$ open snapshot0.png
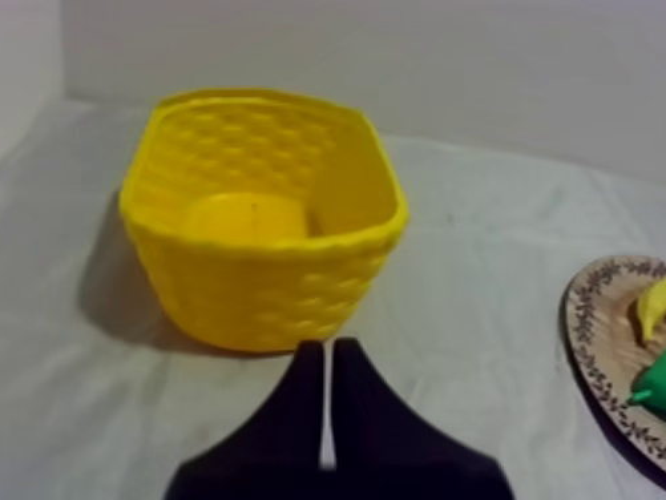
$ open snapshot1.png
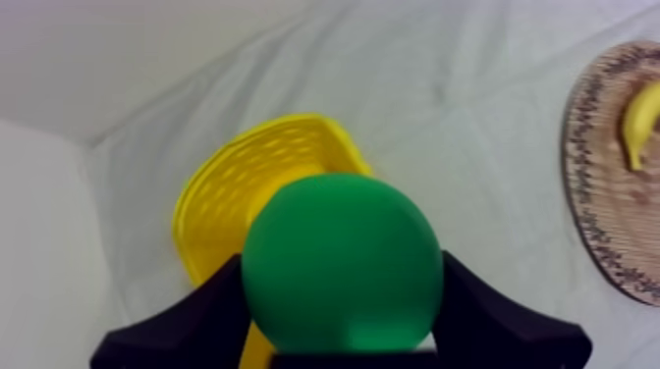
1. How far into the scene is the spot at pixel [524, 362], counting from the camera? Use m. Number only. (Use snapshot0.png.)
0.403
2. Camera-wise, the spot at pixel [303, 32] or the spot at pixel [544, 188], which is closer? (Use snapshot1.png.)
spot at pixel [544, 188]
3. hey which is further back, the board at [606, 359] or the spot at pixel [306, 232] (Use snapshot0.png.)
spot at pixel [306, 232]
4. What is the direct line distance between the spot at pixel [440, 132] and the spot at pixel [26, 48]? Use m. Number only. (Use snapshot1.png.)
0.502
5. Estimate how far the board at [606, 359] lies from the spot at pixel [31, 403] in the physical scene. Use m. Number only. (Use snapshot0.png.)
0.465
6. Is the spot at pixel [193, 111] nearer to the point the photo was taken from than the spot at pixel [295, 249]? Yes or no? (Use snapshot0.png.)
no
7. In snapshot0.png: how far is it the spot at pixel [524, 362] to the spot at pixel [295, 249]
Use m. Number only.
0.233
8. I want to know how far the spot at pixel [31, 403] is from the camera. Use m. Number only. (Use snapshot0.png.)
0.297
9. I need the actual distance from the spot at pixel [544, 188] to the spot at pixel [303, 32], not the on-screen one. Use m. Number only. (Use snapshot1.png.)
0.358
